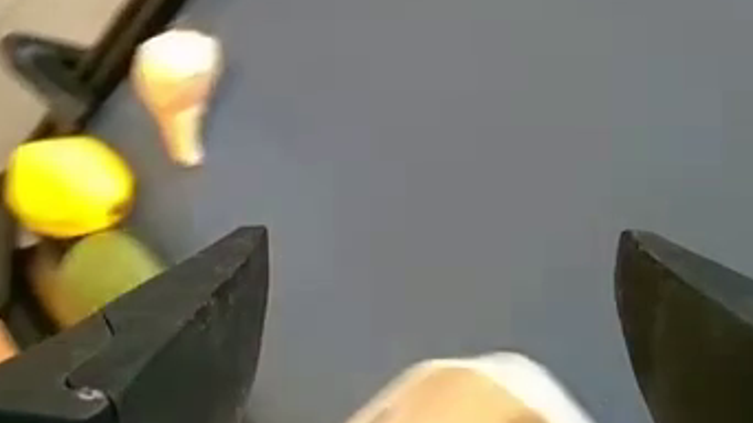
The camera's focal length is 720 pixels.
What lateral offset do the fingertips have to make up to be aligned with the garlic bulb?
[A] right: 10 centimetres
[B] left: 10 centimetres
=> [B] left: 10 centimetres
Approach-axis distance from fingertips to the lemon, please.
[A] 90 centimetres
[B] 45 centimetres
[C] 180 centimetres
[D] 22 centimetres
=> [D] 22 centimetres
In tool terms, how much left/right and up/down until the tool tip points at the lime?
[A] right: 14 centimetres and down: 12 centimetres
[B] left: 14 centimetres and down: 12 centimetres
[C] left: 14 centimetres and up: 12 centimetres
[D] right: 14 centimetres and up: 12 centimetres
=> [B] left: 14 centimetres and down: 12 centimetres
